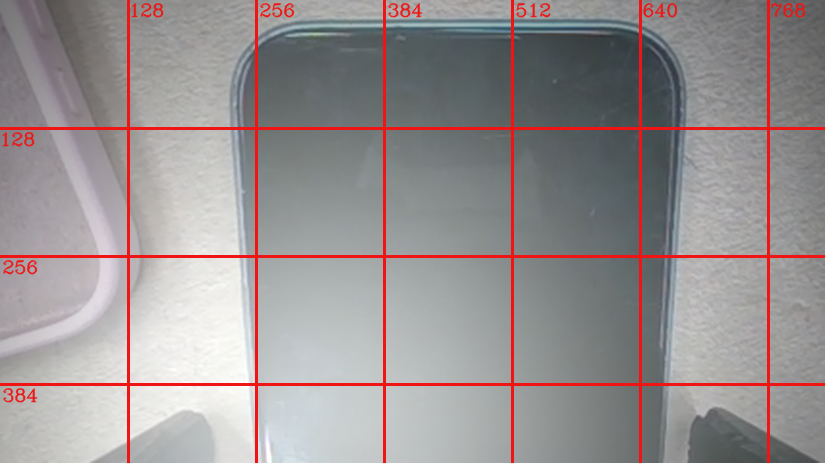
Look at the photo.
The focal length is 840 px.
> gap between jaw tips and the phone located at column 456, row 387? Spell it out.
one centimetre
